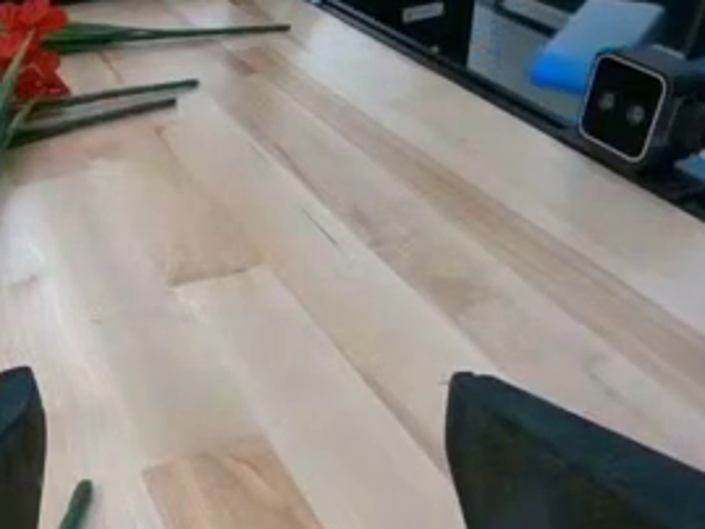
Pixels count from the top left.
- the spot at pixel (585, 381) observed depth: 32.0 cm.
- the spot at pixel (496, 425) depth estimate: 9.8 cm.
- the spot at pixel (56, 446) z-depth: 27.5 cm.
- which farther the spot at pixel (577, 294) vs the spot at pixel (457, 428): The spot at pixel (577, 294).
